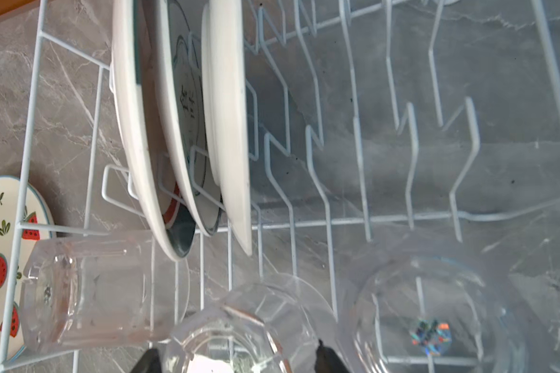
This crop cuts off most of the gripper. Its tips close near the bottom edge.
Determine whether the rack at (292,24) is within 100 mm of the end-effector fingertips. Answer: No.
